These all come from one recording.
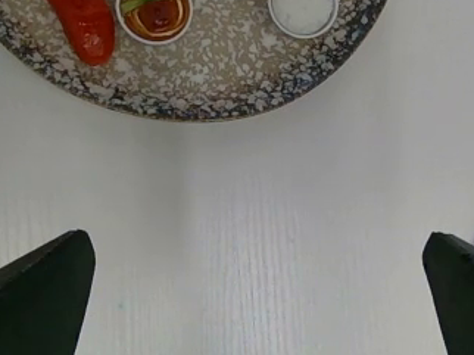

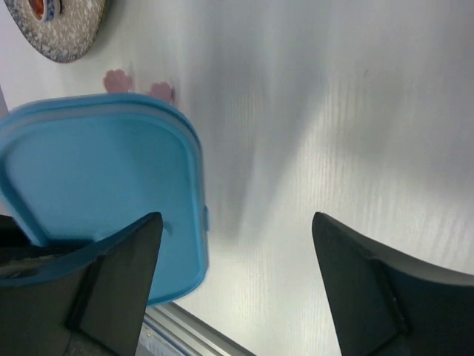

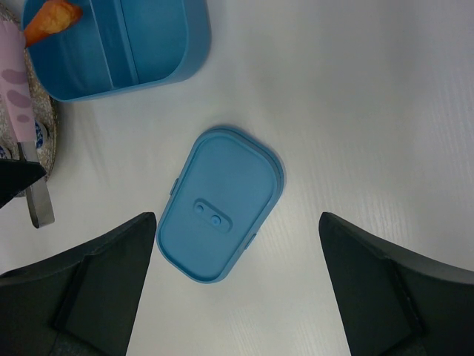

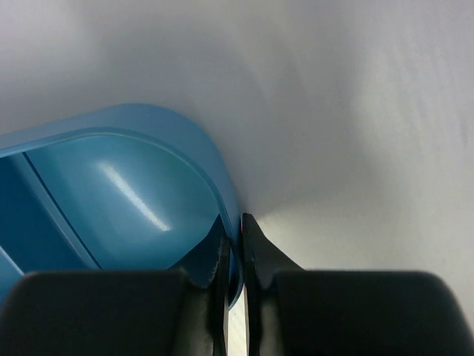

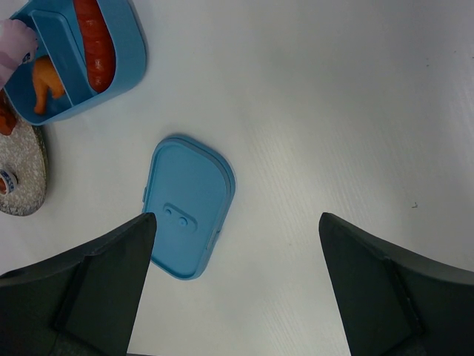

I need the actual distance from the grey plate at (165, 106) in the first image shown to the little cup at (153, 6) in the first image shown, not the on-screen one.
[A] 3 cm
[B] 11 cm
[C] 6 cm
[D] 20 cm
[C]

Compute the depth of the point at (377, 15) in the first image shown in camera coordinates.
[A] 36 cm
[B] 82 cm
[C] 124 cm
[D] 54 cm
[A]

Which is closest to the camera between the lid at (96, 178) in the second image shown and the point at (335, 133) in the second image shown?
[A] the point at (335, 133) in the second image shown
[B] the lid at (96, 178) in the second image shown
[B]

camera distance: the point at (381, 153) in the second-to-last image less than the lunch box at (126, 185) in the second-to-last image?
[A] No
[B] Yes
[B]

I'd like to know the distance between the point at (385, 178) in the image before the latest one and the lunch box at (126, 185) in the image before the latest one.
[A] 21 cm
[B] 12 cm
[B]

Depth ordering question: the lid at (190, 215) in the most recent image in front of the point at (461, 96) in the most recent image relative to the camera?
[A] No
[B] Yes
[A]

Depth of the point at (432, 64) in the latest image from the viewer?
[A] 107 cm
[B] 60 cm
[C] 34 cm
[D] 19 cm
[D]

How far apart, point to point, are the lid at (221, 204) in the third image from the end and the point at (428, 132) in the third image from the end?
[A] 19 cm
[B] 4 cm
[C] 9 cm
[A]

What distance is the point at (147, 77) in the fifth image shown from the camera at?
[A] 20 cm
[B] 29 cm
[B]

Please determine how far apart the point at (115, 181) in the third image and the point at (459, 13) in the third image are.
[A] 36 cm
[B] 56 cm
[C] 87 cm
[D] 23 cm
[A]

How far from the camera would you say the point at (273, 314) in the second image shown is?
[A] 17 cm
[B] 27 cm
[B]

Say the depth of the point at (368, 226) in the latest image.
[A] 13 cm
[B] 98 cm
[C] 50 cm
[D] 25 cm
[D]

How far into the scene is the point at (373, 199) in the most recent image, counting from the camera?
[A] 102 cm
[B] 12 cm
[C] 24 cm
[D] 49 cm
[C]

